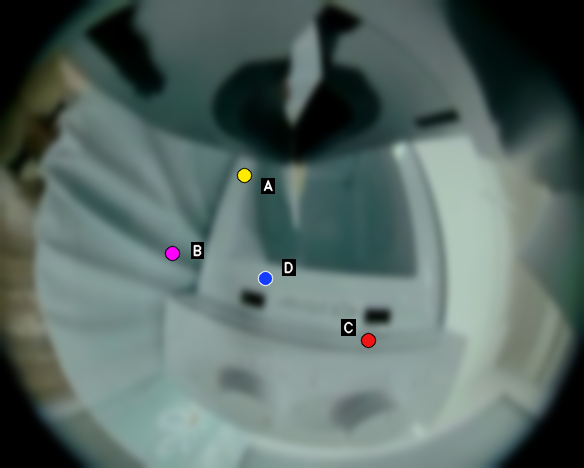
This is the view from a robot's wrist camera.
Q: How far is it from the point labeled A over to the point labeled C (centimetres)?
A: Around 20.3 cm.
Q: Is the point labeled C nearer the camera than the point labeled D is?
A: yep
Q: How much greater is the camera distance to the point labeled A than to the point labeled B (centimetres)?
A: 5.5 cm behind.
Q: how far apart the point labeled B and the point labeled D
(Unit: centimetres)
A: Around 9.1 cm.
